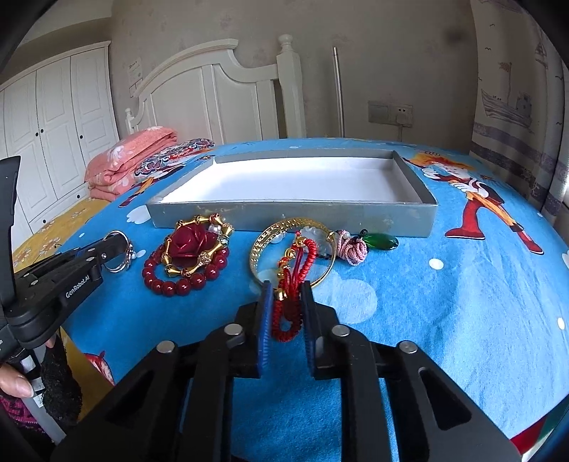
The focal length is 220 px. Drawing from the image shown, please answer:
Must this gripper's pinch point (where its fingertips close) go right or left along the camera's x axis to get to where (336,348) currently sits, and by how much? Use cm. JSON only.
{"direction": "right", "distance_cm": 1.7}

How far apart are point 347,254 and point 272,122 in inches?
34.87

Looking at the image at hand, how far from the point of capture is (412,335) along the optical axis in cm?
9.8

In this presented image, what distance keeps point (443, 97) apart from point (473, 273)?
31.55 inches

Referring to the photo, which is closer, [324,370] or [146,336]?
[324,370]

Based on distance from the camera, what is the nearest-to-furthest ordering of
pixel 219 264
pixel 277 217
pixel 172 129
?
1. pixel 219 264
2. pixel 277 217
3. pixel 172 129

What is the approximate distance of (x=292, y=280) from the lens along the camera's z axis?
12.7cm

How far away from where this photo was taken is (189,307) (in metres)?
0.134

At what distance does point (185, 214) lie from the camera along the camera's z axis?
0.206 metres

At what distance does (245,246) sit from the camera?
0.184 metres

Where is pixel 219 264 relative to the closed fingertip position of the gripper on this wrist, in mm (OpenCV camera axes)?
(-51, -14, 30)

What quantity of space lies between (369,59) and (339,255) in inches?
33.27

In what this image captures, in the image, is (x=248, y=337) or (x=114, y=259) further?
(x=114, y=259)

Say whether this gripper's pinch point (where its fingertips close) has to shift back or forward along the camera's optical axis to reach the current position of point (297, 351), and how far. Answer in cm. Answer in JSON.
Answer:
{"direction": "back", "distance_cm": 2.6}

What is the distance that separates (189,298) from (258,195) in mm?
156

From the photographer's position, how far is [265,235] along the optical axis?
0.171m

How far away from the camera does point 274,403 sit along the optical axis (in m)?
0.080

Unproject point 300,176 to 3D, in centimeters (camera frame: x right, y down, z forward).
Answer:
(2.0, -8.0, 29.2)

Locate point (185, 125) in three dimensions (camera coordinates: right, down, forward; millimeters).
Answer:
(-601, -653, 1088)

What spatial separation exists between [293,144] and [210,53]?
0.834m

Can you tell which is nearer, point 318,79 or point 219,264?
point 219,264

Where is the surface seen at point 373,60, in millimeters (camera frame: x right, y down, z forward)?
(328, -654, 576)

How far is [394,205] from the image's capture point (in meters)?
0.153

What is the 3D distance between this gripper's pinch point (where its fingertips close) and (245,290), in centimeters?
3.2

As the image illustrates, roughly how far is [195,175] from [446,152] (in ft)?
1.850

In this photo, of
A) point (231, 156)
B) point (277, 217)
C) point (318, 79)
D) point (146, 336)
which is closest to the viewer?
point (146, 336)

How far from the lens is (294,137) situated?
0.846m
